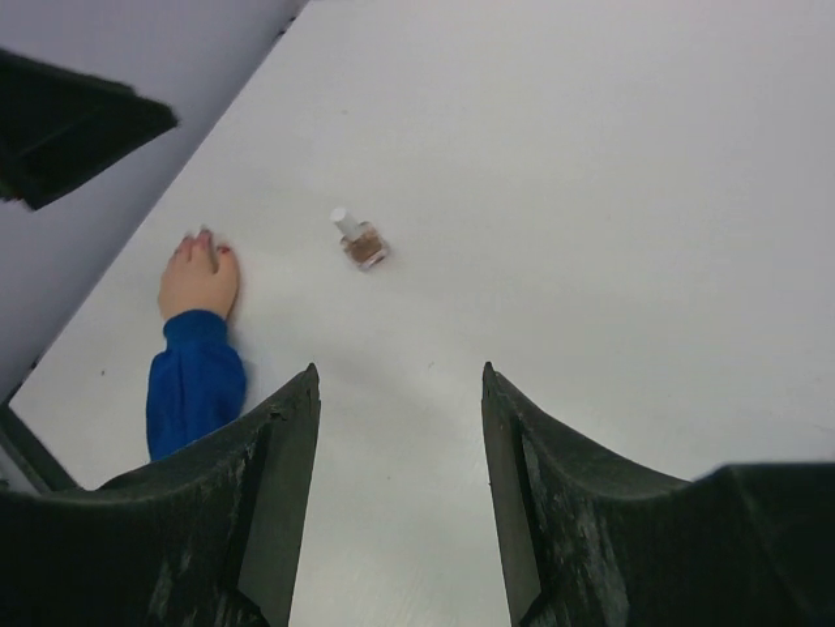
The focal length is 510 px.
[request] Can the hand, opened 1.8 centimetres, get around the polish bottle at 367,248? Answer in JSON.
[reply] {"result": false}
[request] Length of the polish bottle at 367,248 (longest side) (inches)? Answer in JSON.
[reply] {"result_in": 2.4}
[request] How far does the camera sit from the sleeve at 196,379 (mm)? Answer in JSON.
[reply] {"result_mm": 432}
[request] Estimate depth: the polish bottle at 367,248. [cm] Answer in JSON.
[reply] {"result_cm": 47.1}
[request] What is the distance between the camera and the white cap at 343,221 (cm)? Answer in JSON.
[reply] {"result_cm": 44.9}
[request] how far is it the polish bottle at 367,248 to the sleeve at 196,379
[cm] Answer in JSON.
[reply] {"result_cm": 18.6}
